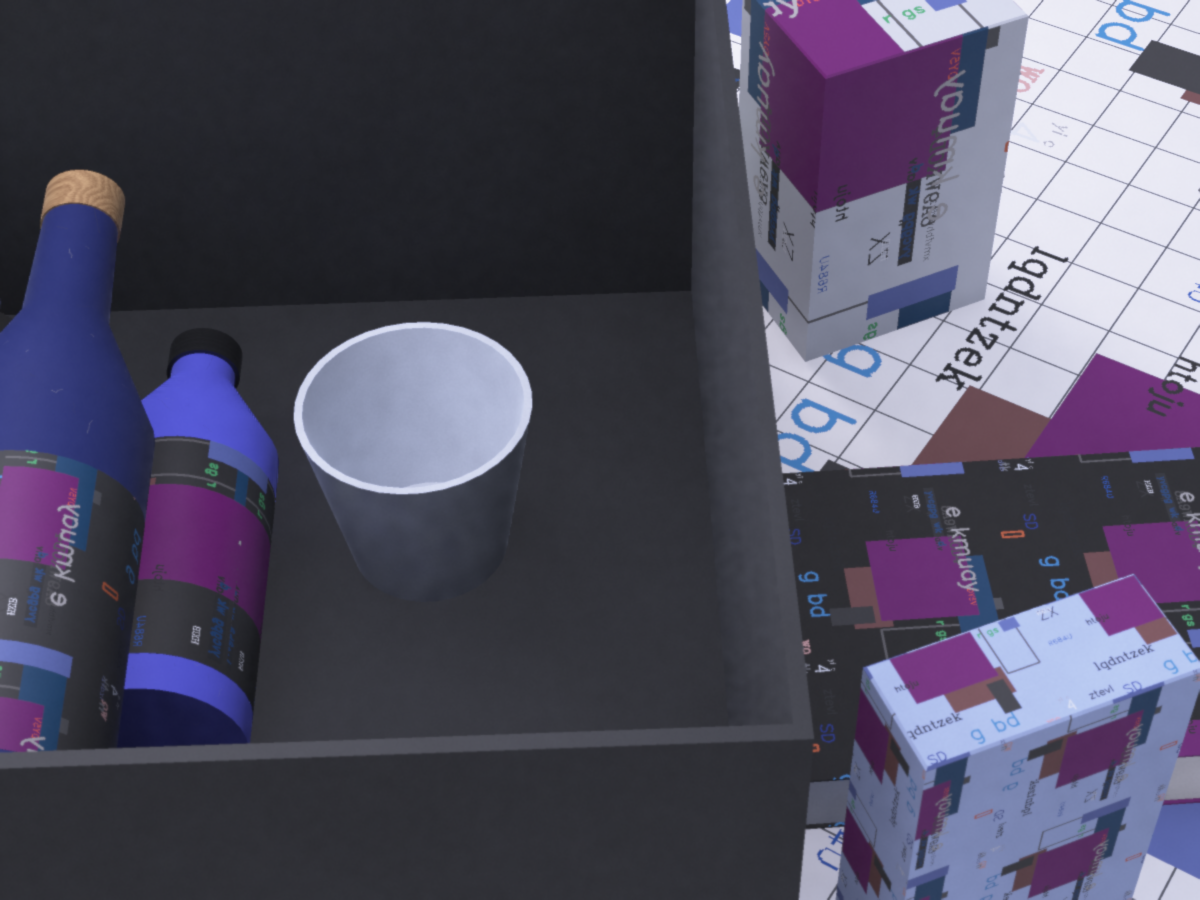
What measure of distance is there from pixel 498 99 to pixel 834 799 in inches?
12.57

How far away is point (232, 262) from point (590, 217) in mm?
160

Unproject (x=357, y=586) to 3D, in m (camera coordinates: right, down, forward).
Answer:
(-0.096, 0.054, 0.820)

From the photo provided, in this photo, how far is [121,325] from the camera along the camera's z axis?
3.037 ft

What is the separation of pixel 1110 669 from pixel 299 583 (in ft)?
1.195

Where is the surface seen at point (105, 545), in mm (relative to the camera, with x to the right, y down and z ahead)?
(-163, 31, 678)

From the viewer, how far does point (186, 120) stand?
2.802 feet

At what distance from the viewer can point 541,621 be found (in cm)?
80.6

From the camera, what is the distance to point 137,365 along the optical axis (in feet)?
2.979

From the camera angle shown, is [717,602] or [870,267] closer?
[717,602]

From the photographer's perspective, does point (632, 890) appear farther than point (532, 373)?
No

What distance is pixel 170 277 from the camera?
3.011 ft

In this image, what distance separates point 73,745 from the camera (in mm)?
632

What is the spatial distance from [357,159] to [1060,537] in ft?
1.082

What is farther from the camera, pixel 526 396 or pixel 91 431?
pixel 526 396

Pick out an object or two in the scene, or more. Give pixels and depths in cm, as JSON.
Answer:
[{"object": "bottle", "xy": [69, 484], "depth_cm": 67.9}]

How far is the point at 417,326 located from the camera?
806 millimetres

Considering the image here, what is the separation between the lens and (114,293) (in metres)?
0.924
